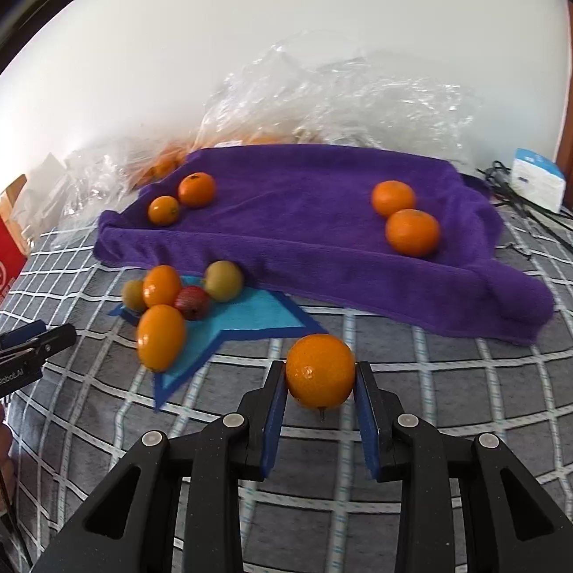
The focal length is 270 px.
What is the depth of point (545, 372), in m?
0.125
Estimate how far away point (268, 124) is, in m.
0.351
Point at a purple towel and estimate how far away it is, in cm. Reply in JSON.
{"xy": [292, 213], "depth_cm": 24.1}
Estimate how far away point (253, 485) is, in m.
0.101
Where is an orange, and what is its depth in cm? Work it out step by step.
Location: (318, 362)
Opposite edges: (320, 333), (320, 407)
Apparent span = 407 - 333 = 74 px
Physical span: about 3.1 cm
Distance = focal length * physical span / apparent span = 270 * 3.1 / 74 = 11.3 cm
